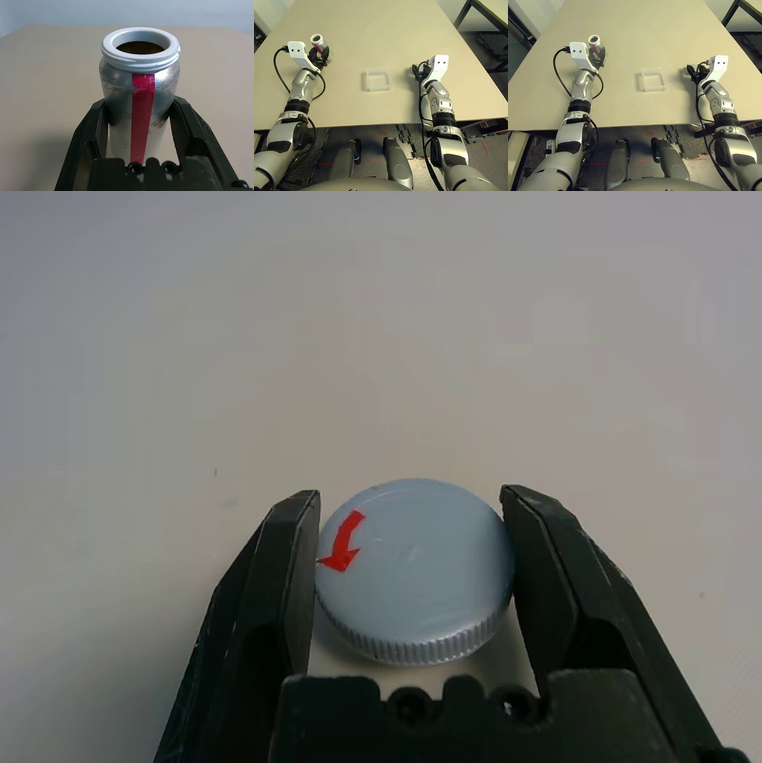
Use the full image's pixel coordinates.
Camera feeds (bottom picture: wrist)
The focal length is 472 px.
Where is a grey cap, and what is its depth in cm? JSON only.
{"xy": [413, 570], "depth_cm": 10.9}
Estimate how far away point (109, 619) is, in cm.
13.8
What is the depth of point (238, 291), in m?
0.26
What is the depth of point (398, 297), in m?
0.23
